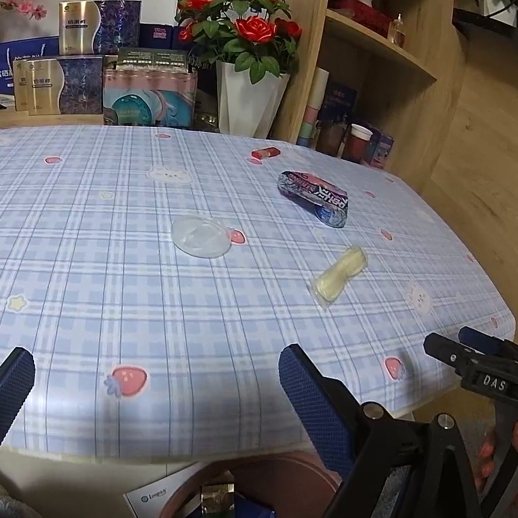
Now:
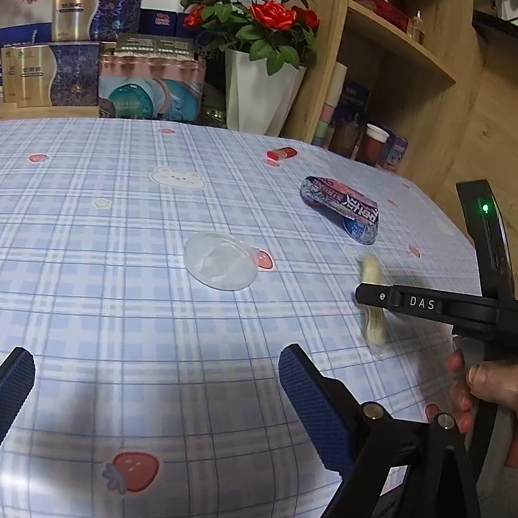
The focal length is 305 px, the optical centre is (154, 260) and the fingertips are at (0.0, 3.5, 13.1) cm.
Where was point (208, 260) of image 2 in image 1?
[190, 236]
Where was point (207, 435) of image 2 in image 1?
[184, 357]
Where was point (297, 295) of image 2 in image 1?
[263, 263]
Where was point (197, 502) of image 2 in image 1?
[176, 409]
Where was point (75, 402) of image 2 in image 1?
[85, 333]
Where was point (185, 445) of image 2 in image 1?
[167, 362]
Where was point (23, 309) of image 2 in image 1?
[47, 271]
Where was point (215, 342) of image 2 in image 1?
[192, 293]
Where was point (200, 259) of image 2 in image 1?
[184, 235]
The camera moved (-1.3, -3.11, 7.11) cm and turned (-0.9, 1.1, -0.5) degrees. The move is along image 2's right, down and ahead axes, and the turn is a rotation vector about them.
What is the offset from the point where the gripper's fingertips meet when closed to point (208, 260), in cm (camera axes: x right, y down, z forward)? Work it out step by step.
Match in image 1: (190, 236)
Lens distortion: small
Without the rotation = (190, 236) rotated by (0.9, -1.1, 0.5) degrees = (184, 232)
Shift in y = 232 - 260 = -28 px
Pixels from centre = 232 - 260 = -28 px
Depth = (focal length * move down - pixels from centre * move ahead) / shift = (305 * (-3.11) - (-28) * 7.11) / (-28) = (-948.55 - (-199.08)) / (-28) = -749.47 / (-28) = 26.8 cm
Right of the camera = (x - centre x) * depth / focal length = (208 - 154) * 26.8 / 305 = 4.7 cm
Down from the camera = (y - centre y) * depth / focal length = (260 - 260) * 26.8 / 305 = 0.0 cm
Offset = (right, down, depth) - fingertips = (4.7, 0.0, 26.8) - (0.0, 3.5, 13.1) = (4.7, -3.5, 13.7) cm
Between the fingers? no
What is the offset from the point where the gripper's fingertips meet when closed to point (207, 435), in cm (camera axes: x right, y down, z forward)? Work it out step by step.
Match in image 1: (184, 357)
Lens distortion: too large to triangulate
Depth ~ 15.5 cm
Right of the camera ~ 3.1 cm
Down from the camera ~ 10.2 cm
Offset = (right, down, depth) - fingertips = (3.1, 10.2, 15.5) - (0.0, 3.5, 13.1) = (3.1, 6.7, 2.4) cm
Between the fingers? no
